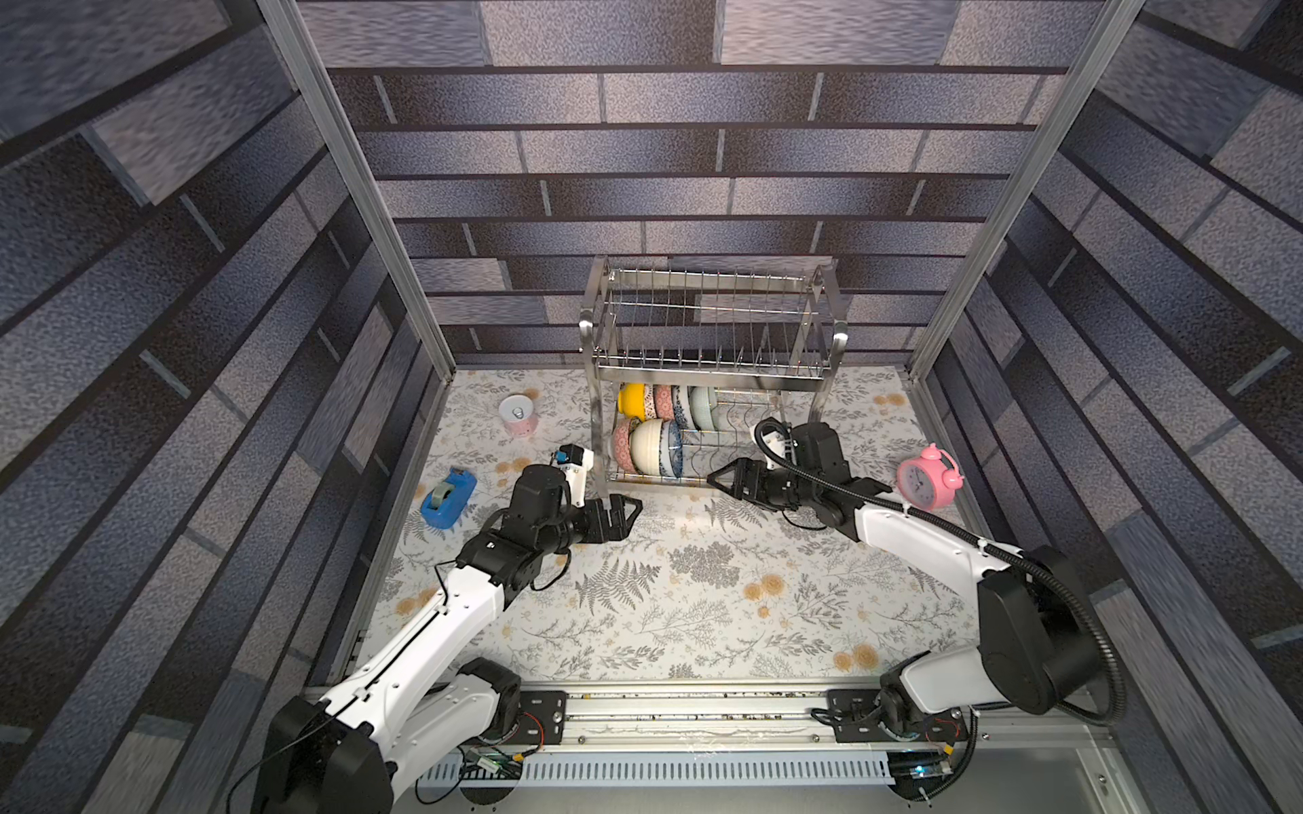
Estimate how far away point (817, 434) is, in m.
0.70
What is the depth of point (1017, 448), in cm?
92.5
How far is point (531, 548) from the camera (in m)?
0.62
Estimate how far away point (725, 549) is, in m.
0.94
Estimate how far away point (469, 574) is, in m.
0.55
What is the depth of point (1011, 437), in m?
0.95
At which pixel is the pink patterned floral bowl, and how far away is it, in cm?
(621, 433), 94.3 cm
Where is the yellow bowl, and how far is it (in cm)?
(631, 397), 102.4 cm
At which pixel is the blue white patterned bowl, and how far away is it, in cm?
(686, 402), 99.9 cm
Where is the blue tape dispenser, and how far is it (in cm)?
(451, 497), 96.1 cm
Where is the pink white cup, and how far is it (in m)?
(516, 410), 1.077 m
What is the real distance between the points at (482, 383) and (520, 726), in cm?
74.8
